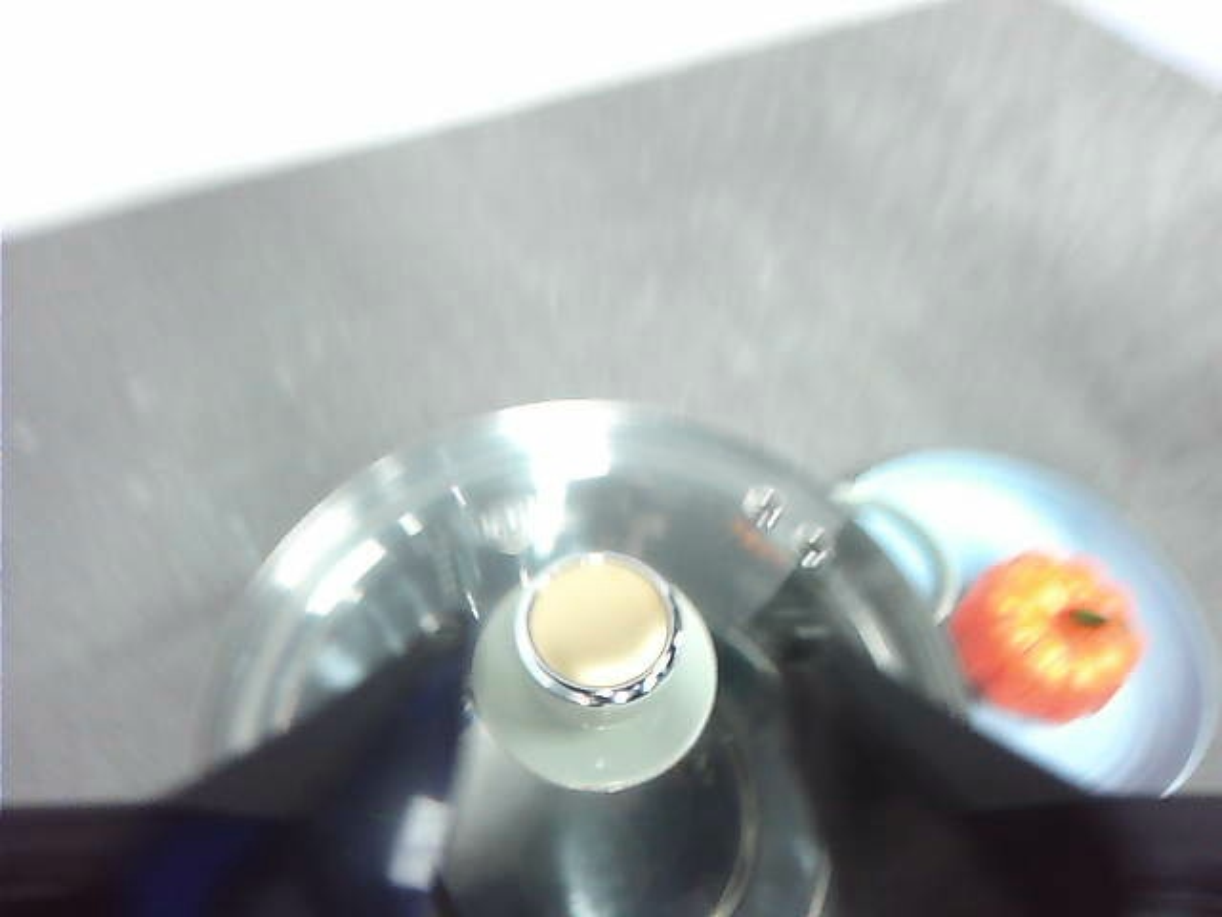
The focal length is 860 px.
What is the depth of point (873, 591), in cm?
32.1
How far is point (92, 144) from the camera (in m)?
0.595
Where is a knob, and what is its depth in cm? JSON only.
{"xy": [596, 660], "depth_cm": 22.8}
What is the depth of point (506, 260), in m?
0.638
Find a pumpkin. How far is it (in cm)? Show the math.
Location: (1045, 637)
Endpoints: (988, 699), (1105, 573)
Apparent size = sqrt((1105 - 988)^2 + (699 - 573)^2) = 172 px
Physical size: about 8.6 cm
Depth = focal length * physical size / apparent size = 860 * 8.6 / 172 = 43.0 cm
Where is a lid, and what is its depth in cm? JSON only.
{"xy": [384, 554], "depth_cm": 33.0}
